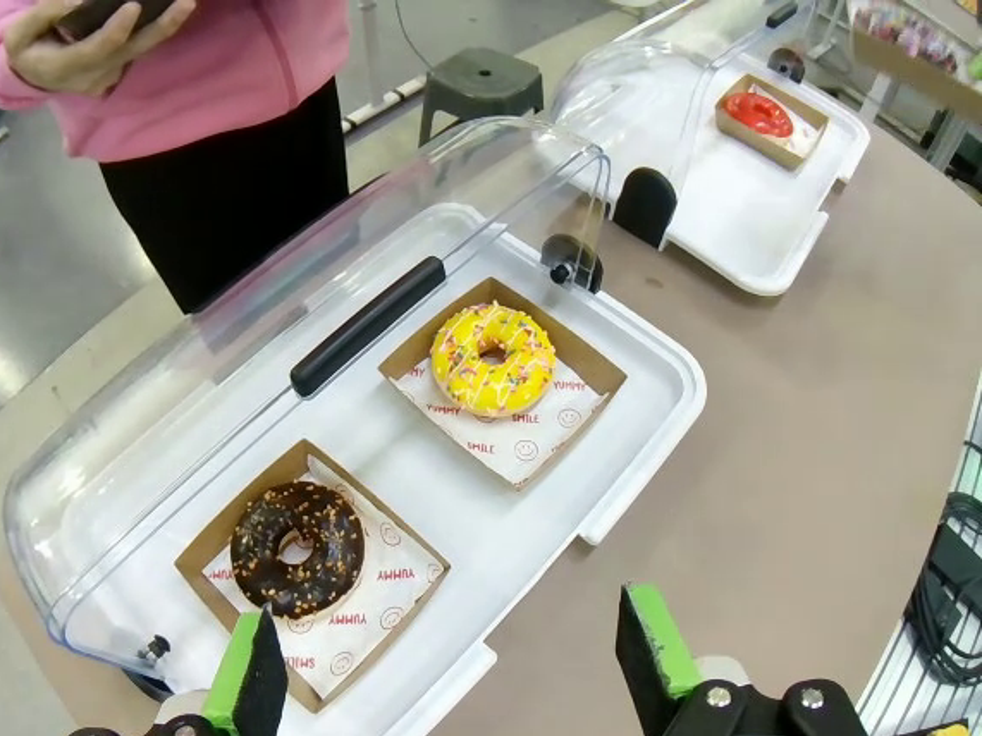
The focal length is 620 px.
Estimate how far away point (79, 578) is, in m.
0.243
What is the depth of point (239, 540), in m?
0.404
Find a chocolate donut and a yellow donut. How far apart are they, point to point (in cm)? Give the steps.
Chocolate donut: pixel (303, 508), depth ≈ 40.9 cm
Yellow donut: pixel (494, 391), depth ≈ 45.0 cm
Offset across the image ≈ 15.4 cm
Depth offset = 45.0 - 40.9 = 4.1 cm
Total distance = √(offset across the image² + depth offset²) = √(15.4² + 4.1²) = 15.9 cm
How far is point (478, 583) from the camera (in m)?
0.415
